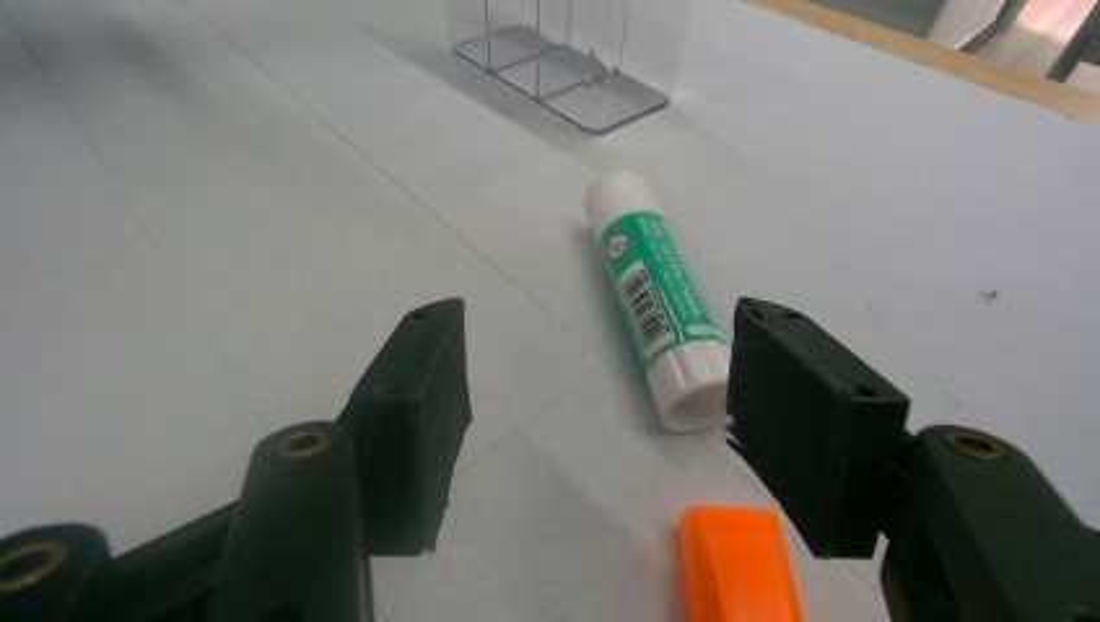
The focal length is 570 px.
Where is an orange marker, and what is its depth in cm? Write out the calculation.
Pixel: (735, 558)
Edge pixels: (681, 563), (789, 563)
Apparent size = 789 − 681 = 108 px
Real size ≈ 2.4 cm
Depth = focal length × real size ÷ apparent size = 570 × 2.4 ÷ 108 = 12.7 cm
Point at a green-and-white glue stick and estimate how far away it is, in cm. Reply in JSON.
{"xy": [655, 309], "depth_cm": 16.6}
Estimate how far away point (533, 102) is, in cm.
29.3
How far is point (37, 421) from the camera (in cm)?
16.3
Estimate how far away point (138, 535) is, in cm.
14.1
